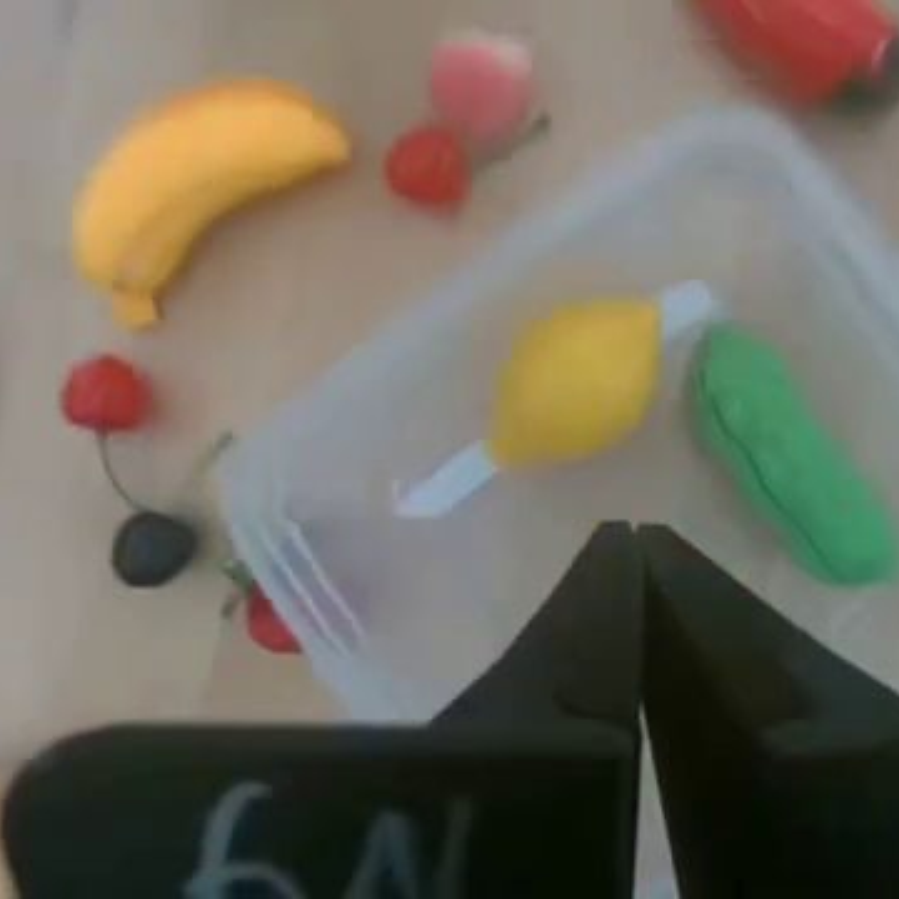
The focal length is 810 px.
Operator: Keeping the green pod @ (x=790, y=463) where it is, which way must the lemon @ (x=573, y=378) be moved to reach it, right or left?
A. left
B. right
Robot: B
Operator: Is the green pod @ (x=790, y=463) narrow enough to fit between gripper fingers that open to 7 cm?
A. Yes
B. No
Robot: A
